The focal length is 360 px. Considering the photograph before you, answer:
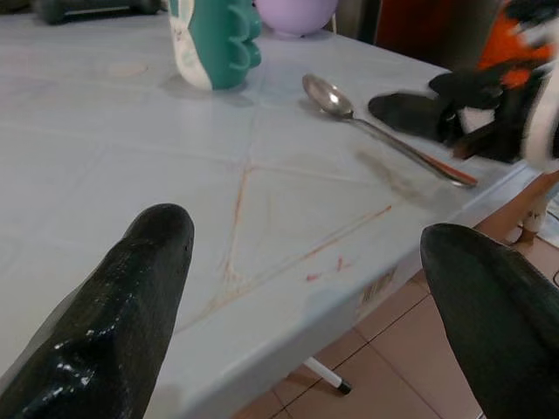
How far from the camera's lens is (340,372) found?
34.52 inches

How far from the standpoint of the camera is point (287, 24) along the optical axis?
0.562 metres

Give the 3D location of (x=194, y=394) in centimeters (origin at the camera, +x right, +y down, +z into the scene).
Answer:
(-3.4, 7.3, 14.0)

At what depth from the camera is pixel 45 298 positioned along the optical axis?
168 millimetres

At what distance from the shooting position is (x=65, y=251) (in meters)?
0.192

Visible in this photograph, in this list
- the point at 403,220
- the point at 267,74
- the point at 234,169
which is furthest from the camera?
the point at 267,74

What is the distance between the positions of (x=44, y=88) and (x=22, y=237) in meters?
0.244

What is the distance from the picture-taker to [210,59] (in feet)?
1.120

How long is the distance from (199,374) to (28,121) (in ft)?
0.944

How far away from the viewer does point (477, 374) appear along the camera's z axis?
2.93 inches

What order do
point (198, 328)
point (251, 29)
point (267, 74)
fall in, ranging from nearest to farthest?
point (198, 328) < point (251, 29) < point (267, 74)

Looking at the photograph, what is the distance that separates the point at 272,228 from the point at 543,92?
6.24 inches

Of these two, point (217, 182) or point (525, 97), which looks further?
point (217, 182)

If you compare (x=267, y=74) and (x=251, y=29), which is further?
(x=267, y=74)

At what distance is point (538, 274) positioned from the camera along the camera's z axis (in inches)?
2.78

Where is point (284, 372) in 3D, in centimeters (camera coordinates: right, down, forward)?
(0.1, 8.1, 17.6)

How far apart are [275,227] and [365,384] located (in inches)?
31.09

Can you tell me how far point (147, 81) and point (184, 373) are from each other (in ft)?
1.129

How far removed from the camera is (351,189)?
10.02 inches

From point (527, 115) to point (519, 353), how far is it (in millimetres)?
168

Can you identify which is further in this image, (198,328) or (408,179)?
(408,179)

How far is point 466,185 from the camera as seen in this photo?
267 millimetres

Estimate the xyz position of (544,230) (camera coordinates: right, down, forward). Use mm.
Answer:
(959, 79, 1278)
